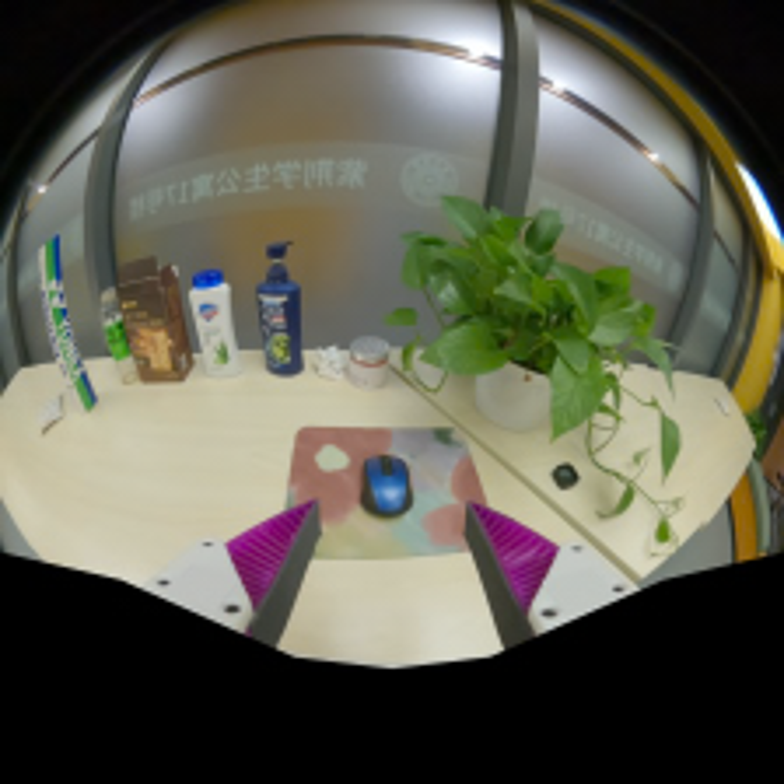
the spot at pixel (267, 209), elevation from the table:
0.287 m
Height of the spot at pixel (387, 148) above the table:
0.428 m
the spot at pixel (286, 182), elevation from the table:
0.347 m
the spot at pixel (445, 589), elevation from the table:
0.000 m
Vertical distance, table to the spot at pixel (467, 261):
0.251 m
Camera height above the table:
0.334 m
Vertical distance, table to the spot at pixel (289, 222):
0.257 m
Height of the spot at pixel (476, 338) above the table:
0.185 m
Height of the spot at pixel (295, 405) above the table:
0.000 m
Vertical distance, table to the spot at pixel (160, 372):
0.026 m
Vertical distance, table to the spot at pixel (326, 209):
0.282 m
